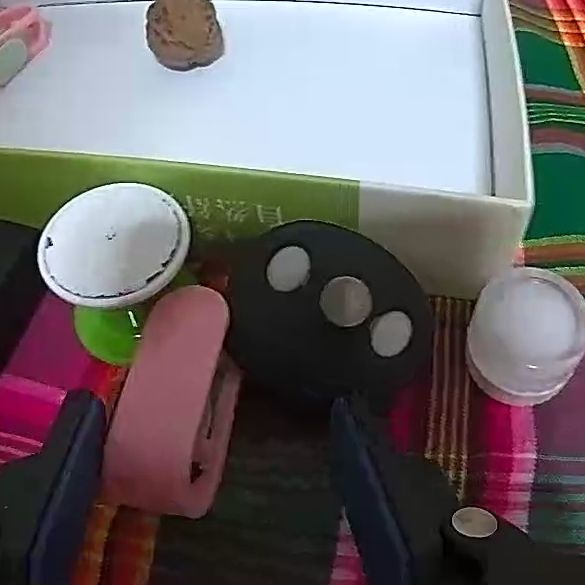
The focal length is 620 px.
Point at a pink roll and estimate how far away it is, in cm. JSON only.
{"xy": [172, 412], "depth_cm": 11.4}
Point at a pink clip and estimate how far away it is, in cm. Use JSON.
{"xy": [4, 57], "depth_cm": 23.5}
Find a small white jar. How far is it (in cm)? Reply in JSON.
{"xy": [529, 334], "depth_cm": 11.8}
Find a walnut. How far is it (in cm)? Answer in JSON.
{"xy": [184, 29], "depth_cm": 21.0}
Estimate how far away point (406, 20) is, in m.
0.227
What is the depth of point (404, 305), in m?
0.127
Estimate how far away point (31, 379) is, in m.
0.149
